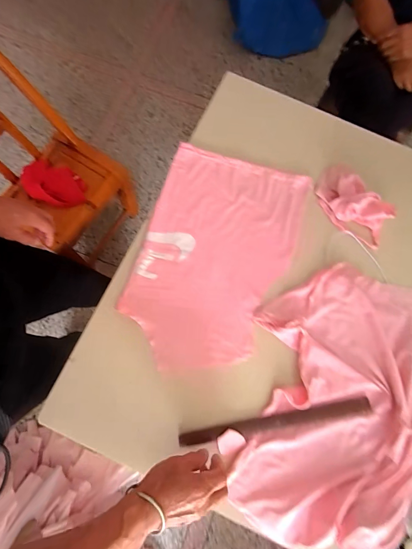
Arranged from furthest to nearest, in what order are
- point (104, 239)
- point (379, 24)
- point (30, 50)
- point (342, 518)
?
point (30, 50), point (104, 239), point (379, 24), point (342, 518)

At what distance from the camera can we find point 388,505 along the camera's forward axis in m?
0.445

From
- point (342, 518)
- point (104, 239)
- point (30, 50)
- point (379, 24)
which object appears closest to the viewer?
point (342, 518)

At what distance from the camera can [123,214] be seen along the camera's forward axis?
3.864 ft

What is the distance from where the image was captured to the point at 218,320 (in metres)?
0.511

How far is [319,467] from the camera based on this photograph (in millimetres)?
467

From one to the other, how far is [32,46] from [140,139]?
26.81 inches

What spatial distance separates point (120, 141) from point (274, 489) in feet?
4.414

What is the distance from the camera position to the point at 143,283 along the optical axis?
513 mm

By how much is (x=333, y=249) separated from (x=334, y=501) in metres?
0.413

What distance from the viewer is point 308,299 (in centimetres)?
52.7

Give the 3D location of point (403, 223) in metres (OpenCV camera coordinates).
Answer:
(0.391, -0.101, 0.580)

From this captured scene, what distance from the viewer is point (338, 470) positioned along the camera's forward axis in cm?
46.8

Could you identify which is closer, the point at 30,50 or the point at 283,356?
the point at 283,356

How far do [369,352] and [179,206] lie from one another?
433mm

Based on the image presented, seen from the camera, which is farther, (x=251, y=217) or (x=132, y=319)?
(x=251, y=217)

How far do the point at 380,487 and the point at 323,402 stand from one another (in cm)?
14.2

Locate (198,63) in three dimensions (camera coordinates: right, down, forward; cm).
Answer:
(-3.4, -98.0, 132.2)

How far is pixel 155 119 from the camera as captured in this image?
131.3 centimetres

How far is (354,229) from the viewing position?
22.11 inches

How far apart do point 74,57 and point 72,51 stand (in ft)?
0.113

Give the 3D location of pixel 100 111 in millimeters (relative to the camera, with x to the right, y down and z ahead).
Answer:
(-484, -742, 1284)

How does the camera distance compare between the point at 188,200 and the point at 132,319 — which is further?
the point at 188,200
